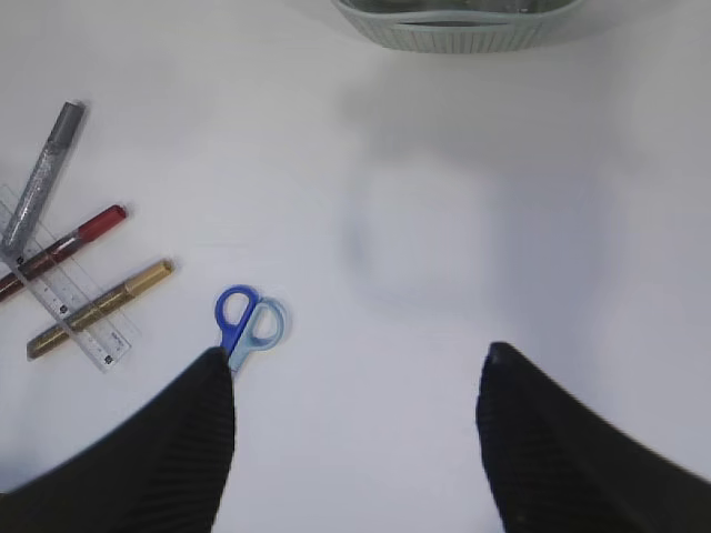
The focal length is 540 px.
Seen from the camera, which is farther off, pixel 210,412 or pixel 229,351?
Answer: Pixel 229,351 is more distant.
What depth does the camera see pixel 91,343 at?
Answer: Approximately 405 mm.
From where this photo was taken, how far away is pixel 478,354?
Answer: Close to 357 mm.
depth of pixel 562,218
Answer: About 348 mm from the camera.
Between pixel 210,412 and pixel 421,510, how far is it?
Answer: Around 307 mm.
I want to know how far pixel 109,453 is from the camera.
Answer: I'd estimate 78 mm.
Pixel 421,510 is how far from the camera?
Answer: 363 mm, roughly.
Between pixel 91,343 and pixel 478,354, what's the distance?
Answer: Straight line: 279 mm.
